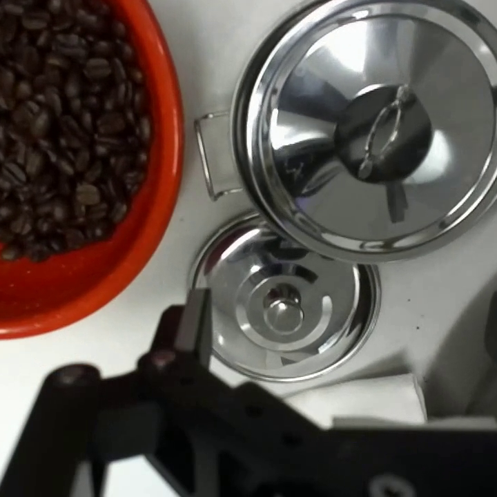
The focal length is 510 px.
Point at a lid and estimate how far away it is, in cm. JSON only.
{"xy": [295, 299], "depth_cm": 23.3}
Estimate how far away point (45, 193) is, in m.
0.213
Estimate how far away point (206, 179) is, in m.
0.223
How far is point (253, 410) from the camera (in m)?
0.092
